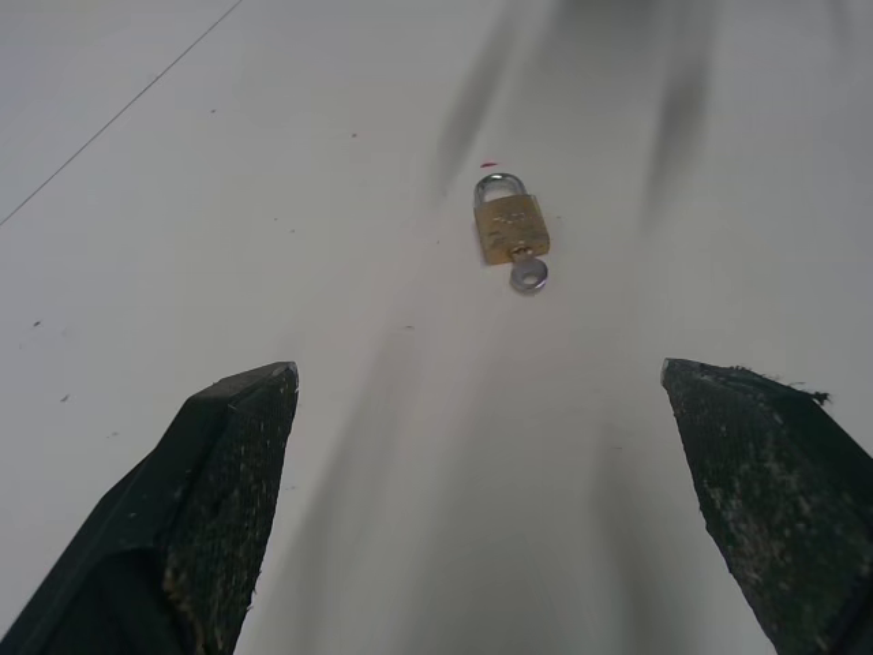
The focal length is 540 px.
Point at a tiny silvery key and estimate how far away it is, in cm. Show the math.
Position in the image: (529, 277)
Edge pixels: (511, 267), (544, 283)
Span in pixels = sqrt((544 - 511)^2 + (283 - 267)^2) = 37 px
True span ≈ 1.3 cm
Depth = focal length * true span / span in pixels = 540 * 1.3 / 37 = 19.0 cm
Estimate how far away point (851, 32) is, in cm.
21.9
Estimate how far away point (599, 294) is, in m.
0.174
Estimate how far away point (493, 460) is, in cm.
15.0
